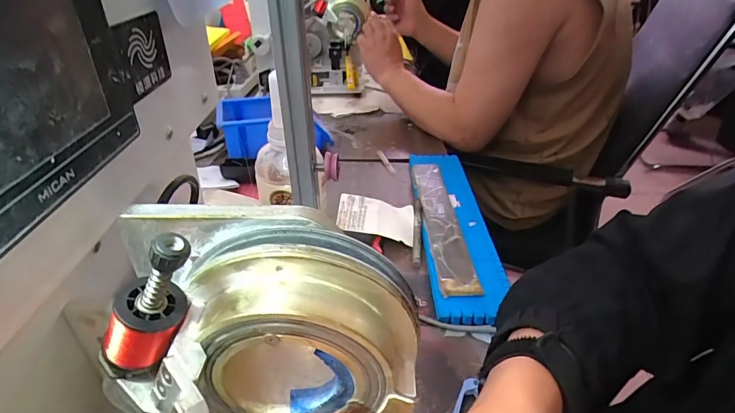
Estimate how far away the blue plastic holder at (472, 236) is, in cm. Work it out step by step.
Endpoints: (446, 154), (477, 325)
Real size ~ 22.6 cm
Apparent size = sqrt((477 - 446)**2 + (325 - 154)**2) = 174 px
Focal length ~ 410 px
Distance = focal length * real size / apparent size = 410 * 22.6 / 174 = 53.3 cm
